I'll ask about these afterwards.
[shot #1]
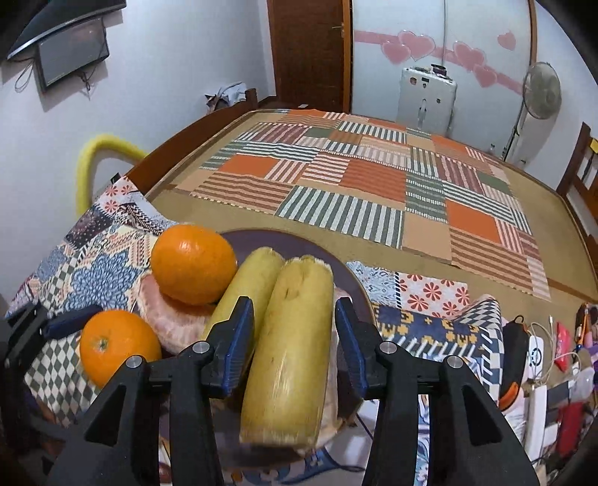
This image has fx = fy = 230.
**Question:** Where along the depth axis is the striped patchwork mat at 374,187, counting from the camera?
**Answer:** 58.4 cm

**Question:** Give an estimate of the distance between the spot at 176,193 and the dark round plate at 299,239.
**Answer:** 59.0 cm

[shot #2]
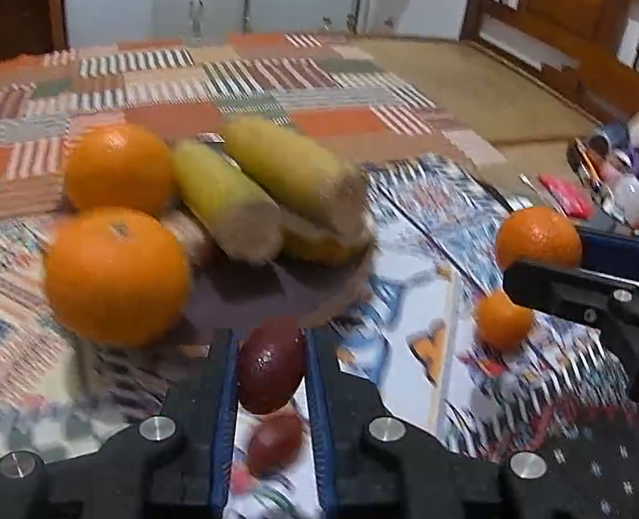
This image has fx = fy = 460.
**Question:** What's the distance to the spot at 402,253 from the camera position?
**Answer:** 29.8 cm

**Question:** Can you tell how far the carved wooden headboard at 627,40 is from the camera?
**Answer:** 103.7 cm

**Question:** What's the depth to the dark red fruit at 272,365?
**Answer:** 11.5 cm

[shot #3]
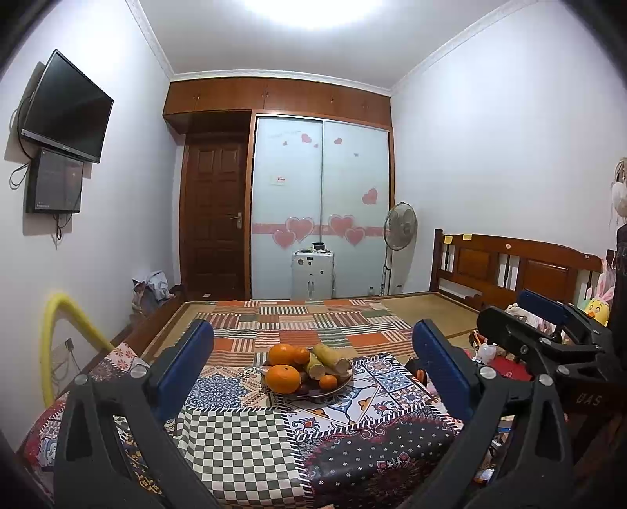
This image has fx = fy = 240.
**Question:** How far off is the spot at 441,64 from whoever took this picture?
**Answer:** 141.7 cm

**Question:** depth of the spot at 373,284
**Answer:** 258.0 cm

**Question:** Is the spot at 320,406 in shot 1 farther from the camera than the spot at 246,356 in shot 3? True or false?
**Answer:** false

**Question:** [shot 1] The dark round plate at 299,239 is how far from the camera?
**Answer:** 20.1 cm

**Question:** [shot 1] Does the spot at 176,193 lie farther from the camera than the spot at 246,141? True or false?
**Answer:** false

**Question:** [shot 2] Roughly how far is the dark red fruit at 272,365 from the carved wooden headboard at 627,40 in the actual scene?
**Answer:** 147.5 cm

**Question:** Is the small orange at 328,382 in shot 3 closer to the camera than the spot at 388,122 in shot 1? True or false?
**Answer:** true

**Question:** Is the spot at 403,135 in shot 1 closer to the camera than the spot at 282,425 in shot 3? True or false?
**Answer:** false

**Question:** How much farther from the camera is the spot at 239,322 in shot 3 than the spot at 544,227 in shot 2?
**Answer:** 102.1 cm

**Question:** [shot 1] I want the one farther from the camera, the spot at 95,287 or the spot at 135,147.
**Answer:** the spot at 135,147

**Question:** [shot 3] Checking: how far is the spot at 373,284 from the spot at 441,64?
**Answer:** 238.0 cm

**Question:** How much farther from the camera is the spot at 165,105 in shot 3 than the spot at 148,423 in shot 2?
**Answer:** 180.7 cm

